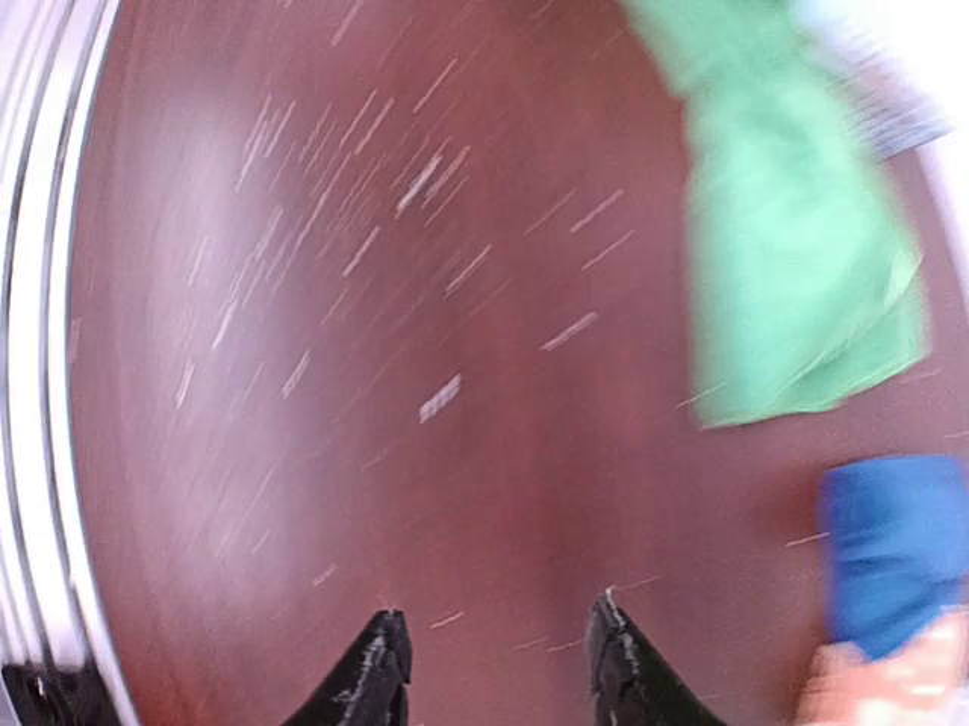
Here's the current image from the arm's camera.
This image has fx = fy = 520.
* **tool tip to the blue towel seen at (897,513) along axis:** 10 cm.
* **the green cloth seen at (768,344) L/R of the jaws:** Right.
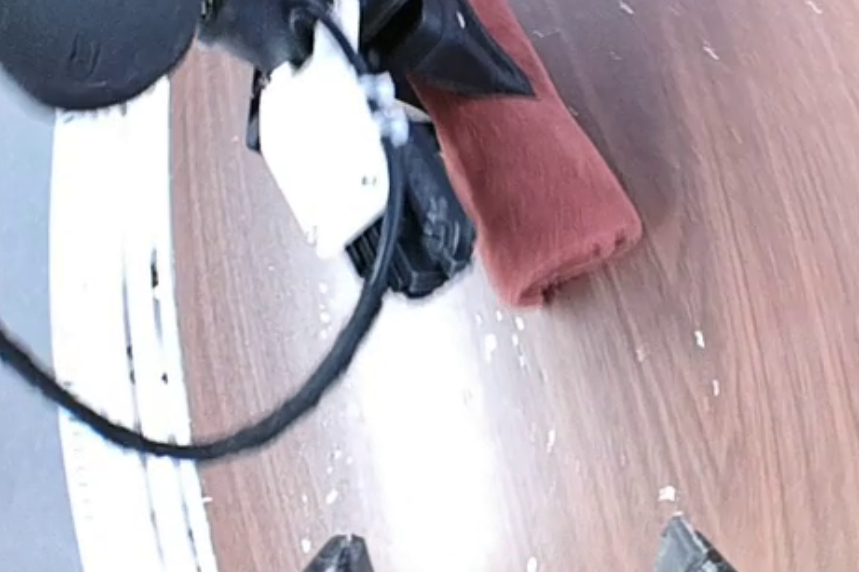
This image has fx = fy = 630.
* **tool tip to the rust-red towel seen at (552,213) along axis:** 15 cm.
* **the rust-red towel L/R of the jaws:** Right.
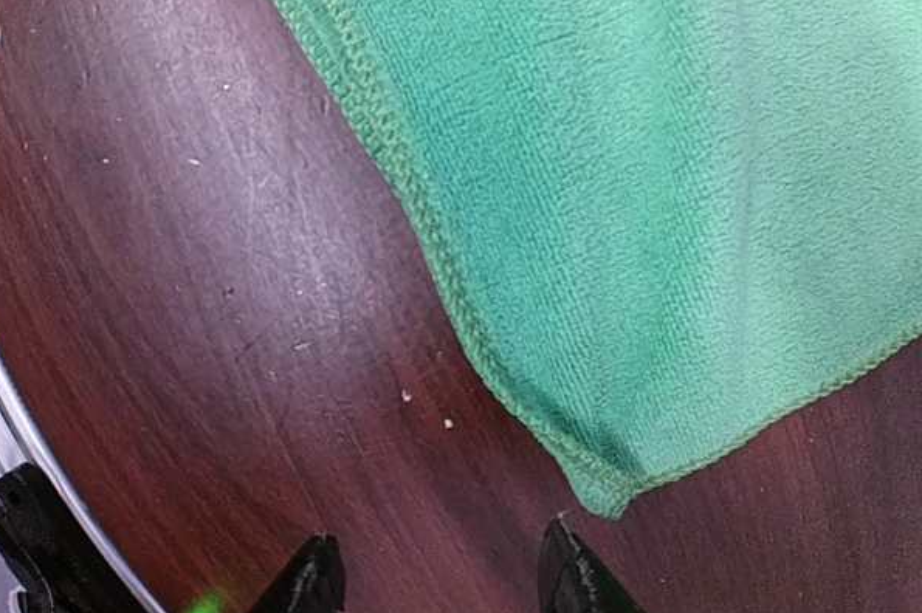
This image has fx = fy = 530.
* **tool tip to the bright green terry towel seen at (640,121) along axis:** 4 cm.
* **the bright green terry towel L/R of the jaws:** Right.
